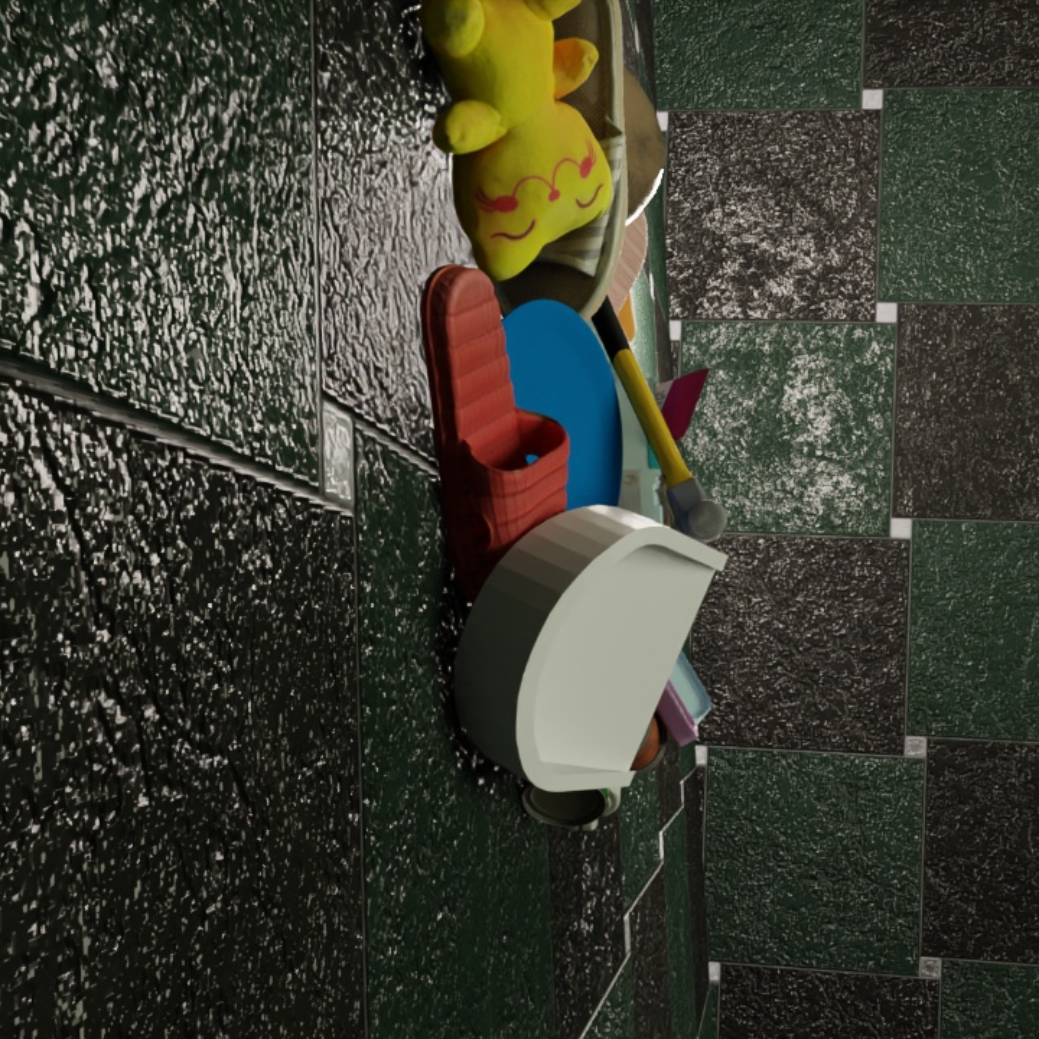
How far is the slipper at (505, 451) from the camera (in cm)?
84.3
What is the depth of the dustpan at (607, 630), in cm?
89.5
